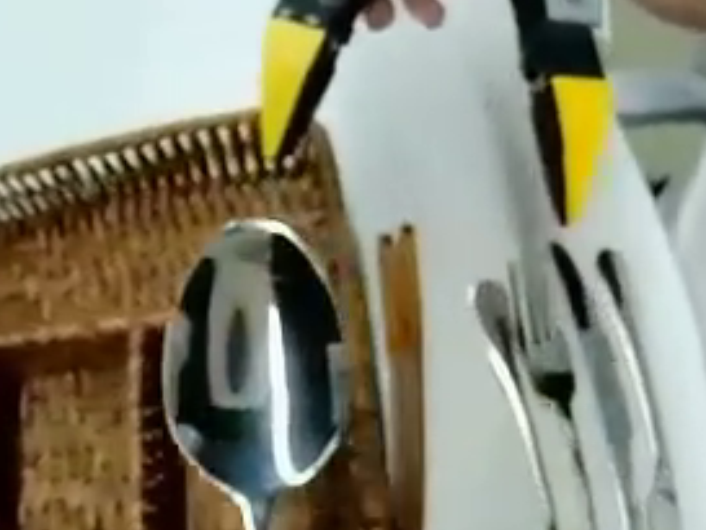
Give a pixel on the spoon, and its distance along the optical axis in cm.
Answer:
(249, 363), 12.7 cm

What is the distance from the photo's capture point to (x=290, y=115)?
17.1 cm

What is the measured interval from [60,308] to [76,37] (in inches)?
9.41

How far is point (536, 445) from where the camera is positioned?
0.738ft

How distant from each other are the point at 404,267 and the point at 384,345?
4.0cm

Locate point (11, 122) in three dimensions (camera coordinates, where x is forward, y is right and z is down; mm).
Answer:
(316, -224, -110)

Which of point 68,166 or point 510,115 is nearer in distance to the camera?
point 68,166

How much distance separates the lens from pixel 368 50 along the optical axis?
337mm

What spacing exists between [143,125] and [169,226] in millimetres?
83

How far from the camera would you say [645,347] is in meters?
0.249

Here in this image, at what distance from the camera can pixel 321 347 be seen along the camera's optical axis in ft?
0.433

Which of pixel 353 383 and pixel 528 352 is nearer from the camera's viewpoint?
pixel 353 383

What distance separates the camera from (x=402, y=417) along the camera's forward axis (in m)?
0.229

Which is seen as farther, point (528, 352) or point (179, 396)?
point (528, 352)

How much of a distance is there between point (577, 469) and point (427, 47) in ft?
0.859

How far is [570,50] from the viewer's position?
0.161m

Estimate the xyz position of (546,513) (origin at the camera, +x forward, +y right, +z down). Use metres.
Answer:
(0.212, 0.090, 0.101)

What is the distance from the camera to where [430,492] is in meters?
0.215
